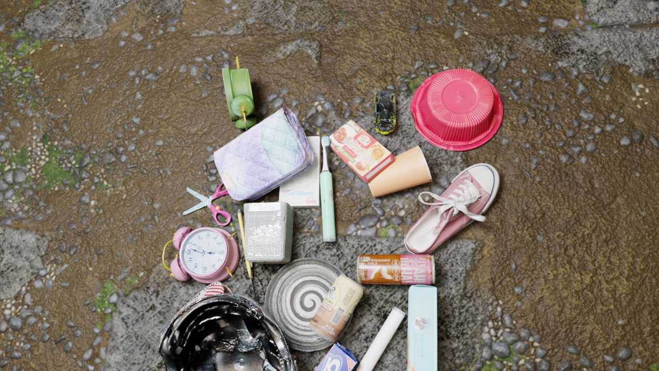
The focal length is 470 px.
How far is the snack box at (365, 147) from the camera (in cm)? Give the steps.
Edge pixels: (339, 128), (381, 170)
Physical size ≈ 12.4 cm
Size in pixels = sqrt((381 - 339)^2 + (170 - 128)^2) = 59 px
Depth = focal length * physical size / size in pixels = 470 * 12.4 / 59 = 98.8 cm
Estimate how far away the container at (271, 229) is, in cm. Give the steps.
Edge pixels: (269, 202), (269, 263)
Physical size ≈ 12.4 cm
Size in pixels = 263 - 202 = 61 px
Depth = focal length * physical size / size in pixels = 470 * 12.4 / 61 = 95.5 cm
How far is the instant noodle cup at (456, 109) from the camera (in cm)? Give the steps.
Edge pixels: (410, 109), (503, 109)
Physical size ≈ 19.5 cm
Size in pixels = 503 - 410 = 93 px
Depth = focal length * physical size / size in pixels = 470 * 19.5 / 93 = 98.5 cm
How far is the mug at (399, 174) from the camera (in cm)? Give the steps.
Edge pixels: (367, 184), (428, 165)
Physical size ≈ 12.9 cm
Size in pixels = sqrt((428 - 367)^2 + (184 - 165)^2) = 64 px
Depth = focal length * physical size / size in pixels = 470 * 12.9 / 64 = 94.7 cm
